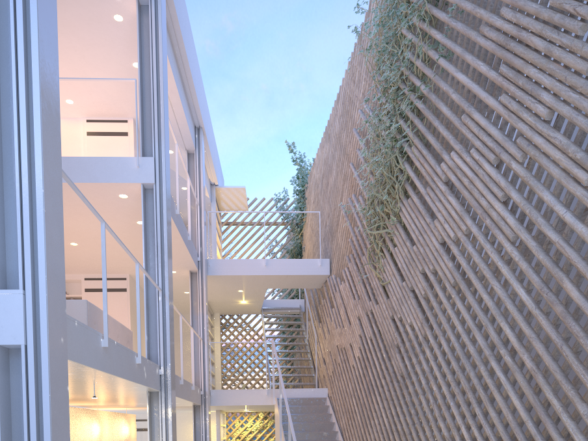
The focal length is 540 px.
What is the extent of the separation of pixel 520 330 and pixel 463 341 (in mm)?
507

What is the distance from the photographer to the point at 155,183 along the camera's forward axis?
3.84m

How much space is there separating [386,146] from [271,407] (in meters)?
3.30

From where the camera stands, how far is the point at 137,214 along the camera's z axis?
4.29 meters

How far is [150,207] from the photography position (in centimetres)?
386

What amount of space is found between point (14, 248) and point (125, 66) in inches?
130

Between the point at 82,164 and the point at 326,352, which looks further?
the point at 326,352

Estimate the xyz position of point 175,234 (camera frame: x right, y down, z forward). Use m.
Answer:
(-0.95, 0.12, 4.66)

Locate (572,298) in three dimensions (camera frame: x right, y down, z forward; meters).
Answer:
(0.90, 0.23, 1.76)

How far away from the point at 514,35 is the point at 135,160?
2.36 meters

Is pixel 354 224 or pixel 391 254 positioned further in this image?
pixel 354 224

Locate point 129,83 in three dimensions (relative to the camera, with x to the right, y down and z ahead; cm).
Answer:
(-130, -99, 506)

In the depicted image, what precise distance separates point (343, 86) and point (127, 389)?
359 cm

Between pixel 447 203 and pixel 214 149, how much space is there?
4.55 metres

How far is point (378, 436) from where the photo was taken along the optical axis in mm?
3596

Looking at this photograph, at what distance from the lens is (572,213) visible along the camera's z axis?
1.87 m

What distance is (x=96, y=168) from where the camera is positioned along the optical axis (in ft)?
12.6

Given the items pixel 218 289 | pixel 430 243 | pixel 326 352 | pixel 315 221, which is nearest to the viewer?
pixel 430 243

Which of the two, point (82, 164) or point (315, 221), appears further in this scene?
point (315, 221)

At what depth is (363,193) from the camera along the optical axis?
451 centimetres

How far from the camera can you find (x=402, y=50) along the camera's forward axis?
3.93 meters

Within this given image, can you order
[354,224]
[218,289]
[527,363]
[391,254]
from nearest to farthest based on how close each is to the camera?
[527,363] → [391,254] → [354,224] → [218,289]

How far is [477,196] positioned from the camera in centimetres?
253
